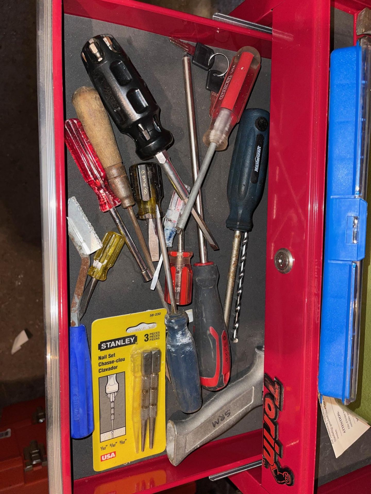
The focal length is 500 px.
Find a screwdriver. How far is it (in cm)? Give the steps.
Pixel: (204, 279)
Endpoints: (185, 55), (214, 388)
Span in pixels = sqrt((214 - 185)^2 + (388 - 55)^2) = 334 px
Real span: about 32.6 cm
Depth = focal length * real span / span in pixels = 500 * 32.6 / 334 = 48.8 cm
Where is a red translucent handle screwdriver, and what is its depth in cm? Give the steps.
Pixel: (225, 114)
Endpoints: (178, 230), (252, 48)
Span in pixels = sqrt((252 - 178)^2 + (230 - 48)^2) = 196 px
Real span: about 19.1 cm
Depth = focal length * real span / span in pixels = 500 * 19.1 / 196 = 48.7 cm
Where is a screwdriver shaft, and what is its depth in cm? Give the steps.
Pixel: (194, 148)
Endpoints: (185, 54), (203, 263)
Span in pixels = sqrt((203 - 185)^2 + (263 - 54)^2) = 210 px
Real span: about 21.0 cm
Depth = focal length * real span / span in pixels = 500 * 21.0 / 210 = 50.0 cm
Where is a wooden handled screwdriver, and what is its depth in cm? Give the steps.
Pixel: (110, 158)
Endpoints: (82, 89), (167, 308)
Span in pixels = sqrt((167 - 82)^2 + (308 - 89)^2) = 235 px
Real span: about 21.4 cm
Depth = focal length * real span / span in pixels = 500 * 21.4 / 235 = 45.5 cm
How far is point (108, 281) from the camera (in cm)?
49.4
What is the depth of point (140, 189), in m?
0.471
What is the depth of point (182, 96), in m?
0.509
